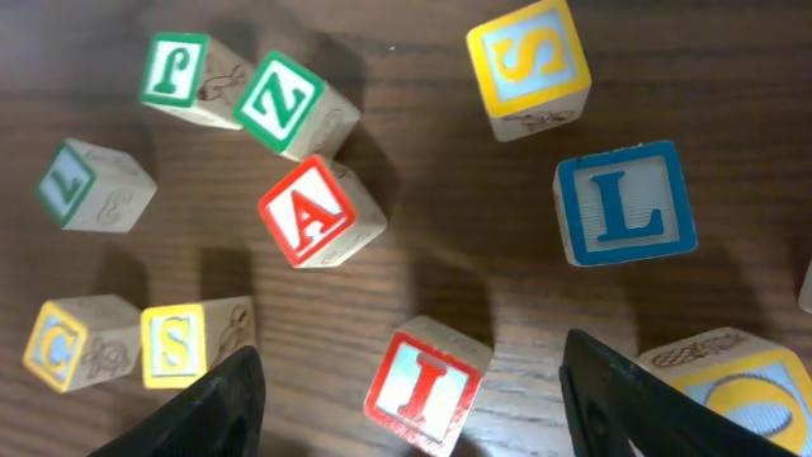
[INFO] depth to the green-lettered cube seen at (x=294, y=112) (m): 0.145
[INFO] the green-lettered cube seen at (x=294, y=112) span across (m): 0.040
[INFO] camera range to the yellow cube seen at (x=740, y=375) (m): 0.099
